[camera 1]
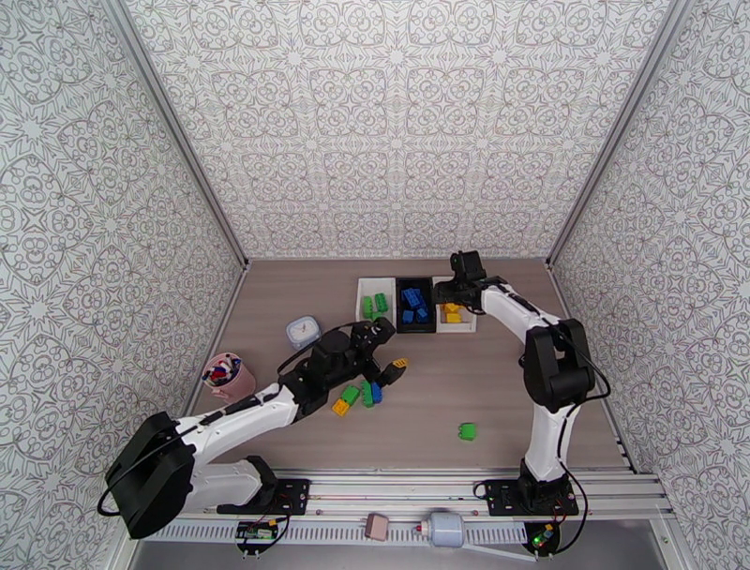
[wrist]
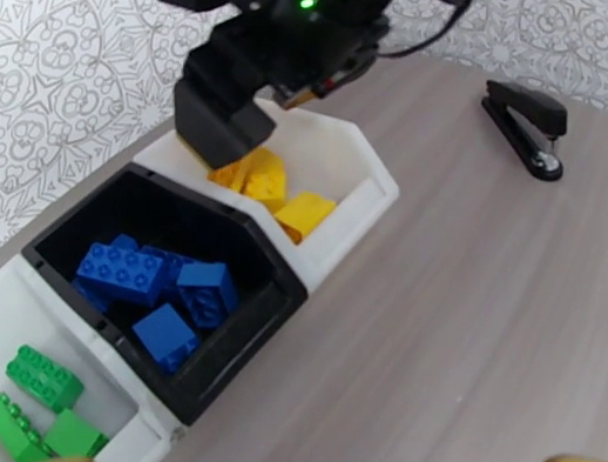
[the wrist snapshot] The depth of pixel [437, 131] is 49.5 cm.
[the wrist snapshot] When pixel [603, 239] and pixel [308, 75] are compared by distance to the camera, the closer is pixel [308, 75].
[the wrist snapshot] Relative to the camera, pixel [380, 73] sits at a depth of 60.7 cm.
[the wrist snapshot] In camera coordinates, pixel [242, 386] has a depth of 31.3 cm.
